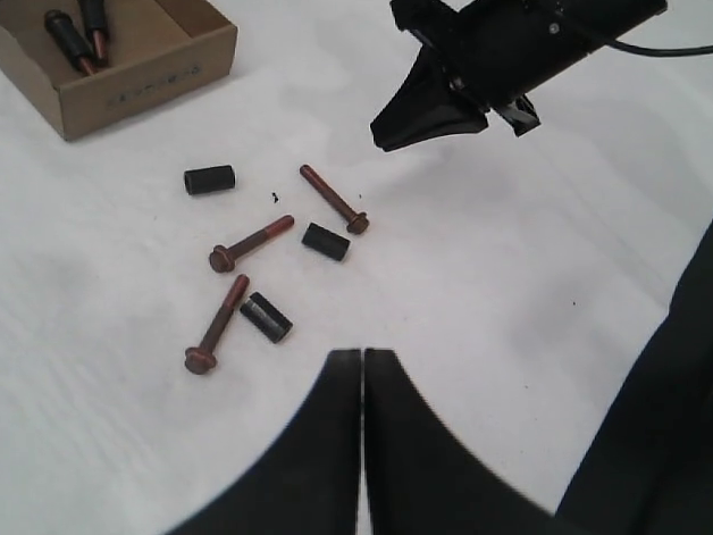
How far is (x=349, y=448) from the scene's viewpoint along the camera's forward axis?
0.265 feet

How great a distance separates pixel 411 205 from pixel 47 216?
0.27m

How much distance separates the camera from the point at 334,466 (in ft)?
0.25

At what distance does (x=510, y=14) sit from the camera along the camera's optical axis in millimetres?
305

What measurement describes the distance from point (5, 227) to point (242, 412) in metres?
0.19

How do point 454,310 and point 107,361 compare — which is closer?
point 107,361

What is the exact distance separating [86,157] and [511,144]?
1.245 feet

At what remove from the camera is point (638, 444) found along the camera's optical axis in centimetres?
43.3

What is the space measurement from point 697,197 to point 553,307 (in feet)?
0.89

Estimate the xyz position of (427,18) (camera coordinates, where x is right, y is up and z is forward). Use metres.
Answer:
(0.041, 0.144, 0.320)

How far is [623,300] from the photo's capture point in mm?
500

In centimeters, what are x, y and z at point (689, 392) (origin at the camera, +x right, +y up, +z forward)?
(27.5, -10.3, 47.3)

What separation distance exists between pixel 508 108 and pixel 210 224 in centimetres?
21.7

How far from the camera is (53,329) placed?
0.34 m

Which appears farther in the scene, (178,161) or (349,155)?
(349,155)

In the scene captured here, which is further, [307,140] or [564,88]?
[564,88]

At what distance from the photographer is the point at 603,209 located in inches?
21.65

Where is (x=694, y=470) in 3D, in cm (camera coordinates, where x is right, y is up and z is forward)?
(25.6, -15.4, 43.6)

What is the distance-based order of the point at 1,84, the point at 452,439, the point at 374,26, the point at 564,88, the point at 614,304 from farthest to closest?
the point at 564,88 → the point at 374,26 → the point at 614,304 → the point at 1,84 → the point at 452,439

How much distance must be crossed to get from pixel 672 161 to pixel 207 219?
51.9 cm

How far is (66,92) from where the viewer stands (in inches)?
13.96

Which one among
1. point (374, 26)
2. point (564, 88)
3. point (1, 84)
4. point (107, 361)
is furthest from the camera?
point (564, 88)

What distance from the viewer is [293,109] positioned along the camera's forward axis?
47.9 centimetres
